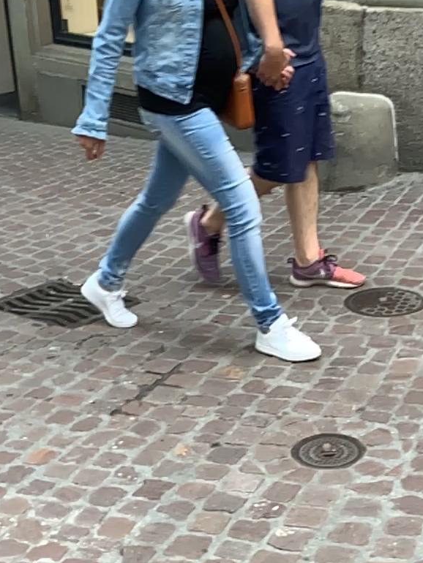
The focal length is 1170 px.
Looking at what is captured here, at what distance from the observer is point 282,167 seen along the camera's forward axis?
13.8ft

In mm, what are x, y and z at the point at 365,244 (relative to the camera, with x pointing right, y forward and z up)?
(627, 4801, 151)

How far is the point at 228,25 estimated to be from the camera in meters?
3.87

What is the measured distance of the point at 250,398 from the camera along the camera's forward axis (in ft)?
11.5

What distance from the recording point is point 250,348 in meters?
3.91

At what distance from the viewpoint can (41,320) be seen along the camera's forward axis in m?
4.31

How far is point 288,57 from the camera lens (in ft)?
13.4

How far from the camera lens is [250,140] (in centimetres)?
415

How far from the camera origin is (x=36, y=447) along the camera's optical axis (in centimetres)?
329

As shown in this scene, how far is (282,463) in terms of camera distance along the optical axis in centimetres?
308
